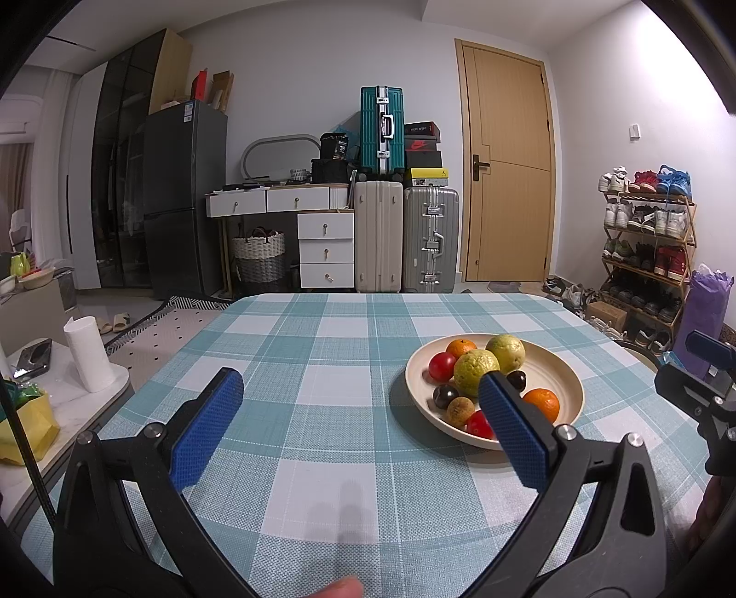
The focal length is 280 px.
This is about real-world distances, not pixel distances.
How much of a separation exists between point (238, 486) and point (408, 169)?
5.970 ft

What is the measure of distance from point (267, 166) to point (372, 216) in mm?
986

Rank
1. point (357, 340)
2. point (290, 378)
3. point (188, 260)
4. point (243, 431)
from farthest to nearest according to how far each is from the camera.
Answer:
point (188, 260) → point (357, 340) → point (290, 378) → point (243, 431)

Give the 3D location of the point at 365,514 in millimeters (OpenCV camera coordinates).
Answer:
(3, 152, 145)

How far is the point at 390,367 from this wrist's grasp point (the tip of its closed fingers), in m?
0.21

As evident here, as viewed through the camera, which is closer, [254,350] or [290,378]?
[290,378]

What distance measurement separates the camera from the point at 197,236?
5.412 feet

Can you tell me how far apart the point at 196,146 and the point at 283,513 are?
2.03 metres

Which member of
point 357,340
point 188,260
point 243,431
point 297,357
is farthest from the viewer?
point 188,260

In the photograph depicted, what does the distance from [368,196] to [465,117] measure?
1.19 metres

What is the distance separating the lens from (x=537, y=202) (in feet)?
6.77

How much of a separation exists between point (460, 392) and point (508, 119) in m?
2.50

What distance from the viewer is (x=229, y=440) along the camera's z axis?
0.20 meters

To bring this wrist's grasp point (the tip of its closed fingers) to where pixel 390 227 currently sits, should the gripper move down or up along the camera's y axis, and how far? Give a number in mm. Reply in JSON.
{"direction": "up", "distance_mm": 399}

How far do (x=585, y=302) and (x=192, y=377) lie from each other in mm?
2120

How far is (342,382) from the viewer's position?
0.30 metres

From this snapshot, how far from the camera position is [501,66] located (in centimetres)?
169.6

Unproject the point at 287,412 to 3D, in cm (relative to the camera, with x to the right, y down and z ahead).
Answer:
(-7.1, 12.1, 24.8)

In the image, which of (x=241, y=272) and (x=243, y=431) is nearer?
(x=243, y=431)

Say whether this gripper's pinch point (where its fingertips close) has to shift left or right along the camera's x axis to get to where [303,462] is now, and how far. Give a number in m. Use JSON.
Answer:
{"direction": "left", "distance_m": 0.045}

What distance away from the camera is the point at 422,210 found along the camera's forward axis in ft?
5.33

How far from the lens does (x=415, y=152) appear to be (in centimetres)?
166.8

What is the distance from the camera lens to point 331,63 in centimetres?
174.3

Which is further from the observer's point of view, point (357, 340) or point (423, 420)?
point (357, 340)

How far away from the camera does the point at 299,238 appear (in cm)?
169.7

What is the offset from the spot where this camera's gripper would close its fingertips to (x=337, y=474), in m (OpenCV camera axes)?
(-0.018, 0.107, 0.049)

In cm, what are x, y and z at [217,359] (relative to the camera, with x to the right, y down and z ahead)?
(-18.9, 9.4, 33.2)
